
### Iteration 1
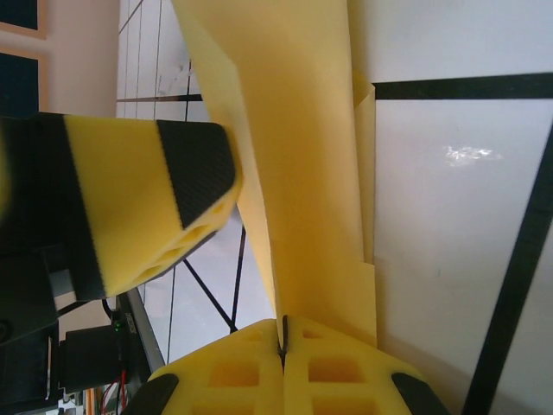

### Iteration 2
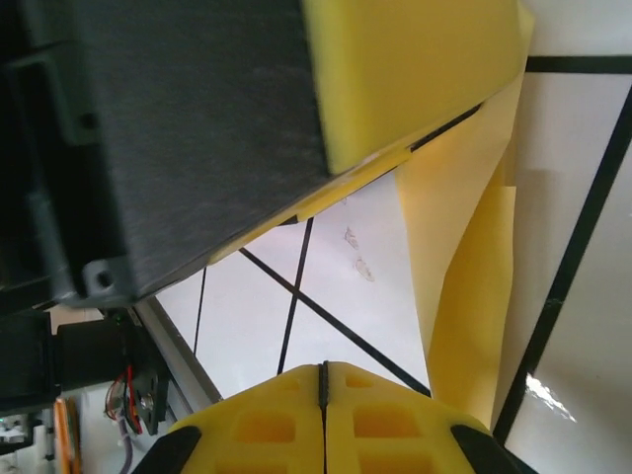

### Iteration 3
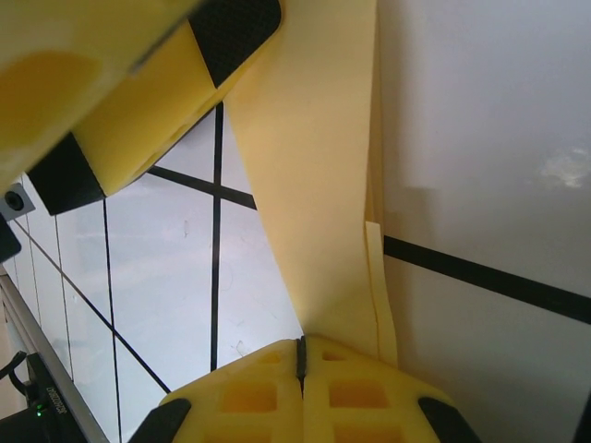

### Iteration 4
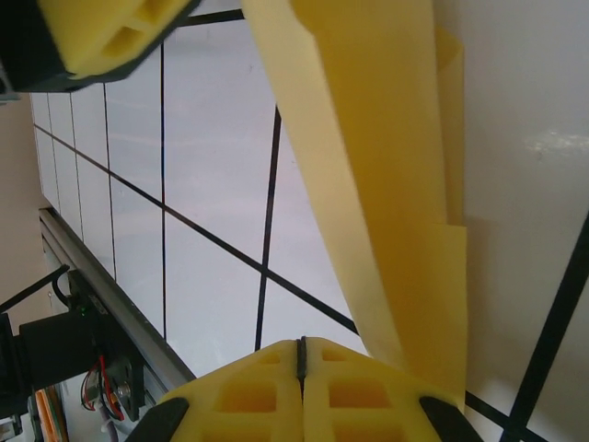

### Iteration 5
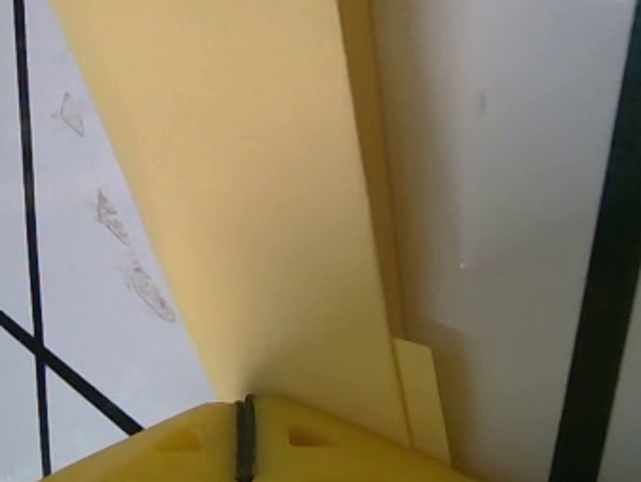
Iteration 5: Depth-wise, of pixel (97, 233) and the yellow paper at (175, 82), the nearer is the yellow paper at (175, 82).
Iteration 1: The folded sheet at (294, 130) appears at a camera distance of 8.7 cm.
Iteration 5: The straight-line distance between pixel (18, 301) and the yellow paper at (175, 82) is 8.0 cm.
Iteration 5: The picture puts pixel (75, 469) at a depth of 7.3 cm.
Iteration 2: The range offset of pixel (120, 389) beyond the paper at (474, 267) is 25.7 cm.
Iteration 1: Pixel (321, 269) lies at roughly 8.8 cm from the camera.
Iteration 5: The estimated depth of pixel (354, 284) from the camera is 7.9 cm.
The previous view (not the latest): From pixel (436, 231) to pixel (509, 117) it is 3.0 cm.
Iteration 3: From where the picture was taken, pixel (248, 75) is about 9.2 cm away.
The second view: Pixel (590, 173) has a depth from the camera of 8.9 cm.
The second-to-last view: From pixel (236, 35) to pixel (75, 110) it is 26.5 cm.
